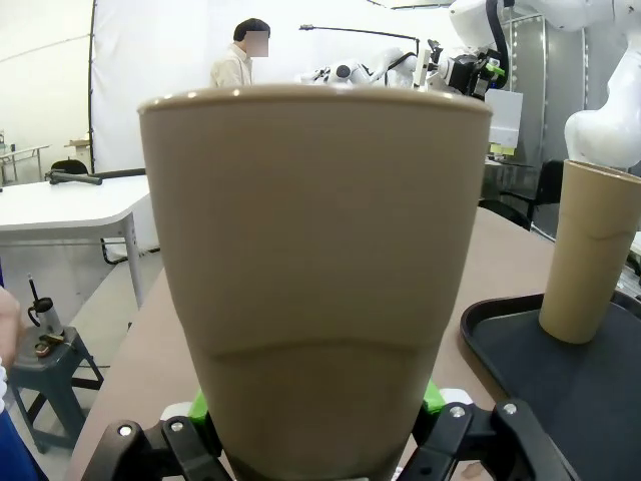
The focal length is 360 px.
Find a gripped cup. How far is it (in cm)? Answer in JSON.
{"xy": [314, 251], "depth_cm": 6.0}
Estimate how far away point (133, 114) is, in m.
2.189
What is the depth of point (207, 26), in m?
2.327
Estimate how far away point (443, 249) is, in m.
0.064
